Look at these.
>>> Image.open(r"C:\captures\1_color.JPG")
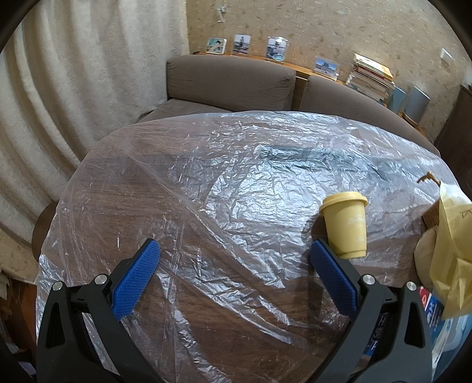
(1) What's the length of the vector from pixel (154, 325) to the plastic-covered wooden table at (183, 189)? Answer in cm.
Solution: 9.7 centimeters or so.
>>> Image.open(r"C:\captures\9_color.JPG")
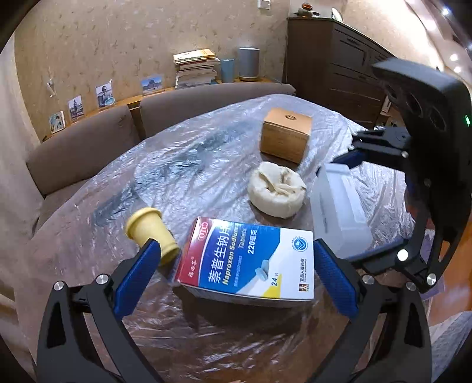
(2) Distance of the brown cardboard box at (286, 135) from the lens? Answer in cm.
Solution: That's 20.0 centimeters.
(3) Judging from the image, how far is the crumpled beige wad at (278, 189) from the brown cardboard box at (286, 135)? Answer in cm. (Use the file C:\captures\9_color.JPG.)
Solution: Around 7.7 centimeters.
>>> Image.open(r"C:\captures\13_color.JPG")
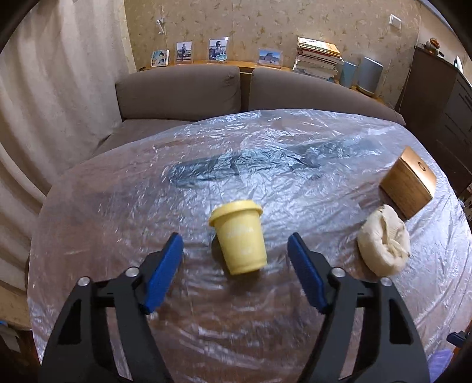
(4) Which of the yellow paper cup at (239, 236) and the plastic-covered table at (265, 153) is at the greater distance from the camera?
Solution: the plastic-covered table
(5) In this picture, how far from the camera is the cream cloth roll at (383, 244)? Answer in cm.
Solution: I'd say 9.7 centimeters.
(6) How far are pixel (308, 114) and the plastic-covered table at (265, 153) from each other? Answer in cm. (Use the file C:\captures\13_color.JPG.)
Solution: ~11.6 centimeters
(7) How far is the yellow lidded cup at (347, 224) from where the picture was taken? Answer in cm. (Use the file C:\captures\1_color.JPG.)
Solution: It's 8.9 centimeters away.
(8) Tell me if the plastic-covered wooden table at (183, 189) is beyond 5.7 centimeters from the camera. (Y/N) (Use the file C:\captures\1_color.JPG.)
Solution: Y
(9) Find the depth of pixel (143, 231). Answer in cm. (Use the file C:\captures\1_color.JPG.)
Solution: Looks like 11.1 centimeters.
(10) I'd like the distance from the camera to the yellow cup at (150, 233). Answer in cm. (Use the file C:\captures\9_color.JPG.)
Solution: 12.5 centimeters.
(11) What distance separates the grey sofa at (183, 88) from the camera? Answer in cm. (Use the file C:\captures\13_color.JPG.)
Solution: Close to 90.8 centimeters.
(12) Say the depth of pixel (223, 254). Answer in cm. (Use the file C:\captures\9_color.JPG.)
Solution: Estimated at 9.8 centimeters.
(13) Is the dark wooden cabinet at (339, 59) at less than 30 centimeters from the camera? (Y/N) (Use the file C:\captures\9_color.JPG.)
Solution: N
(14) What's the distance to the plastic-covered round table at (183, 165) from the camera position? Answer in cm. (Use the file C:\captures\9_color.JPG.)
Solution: About 21.5 centimeters from the camera.
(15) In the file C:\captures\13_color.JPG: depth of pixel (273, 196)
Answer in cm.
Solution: Close to 14.9 centimeters.
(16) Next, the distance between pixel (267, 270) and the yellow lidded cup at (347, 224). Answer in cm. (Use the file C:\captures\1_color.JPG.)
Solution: ~5.4 centimeters
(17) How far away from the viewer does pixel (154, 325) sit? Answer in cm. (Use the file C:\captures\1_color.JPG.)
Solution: 7.6 centimeters.
